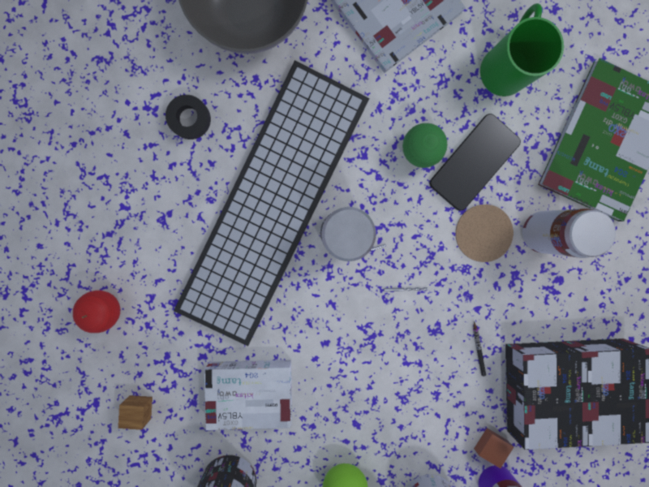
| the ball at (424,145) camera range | 60.7 centimeters |
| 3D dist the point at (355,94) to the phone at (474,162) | 21.7 centimeters |
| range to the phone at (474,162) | 66.8 centimeters |
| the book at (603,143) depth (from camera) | 66.7 centimeters |
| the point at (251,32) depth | 65.3 centimeters |
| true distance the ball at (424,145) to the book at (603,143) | 30.5 centimeters |
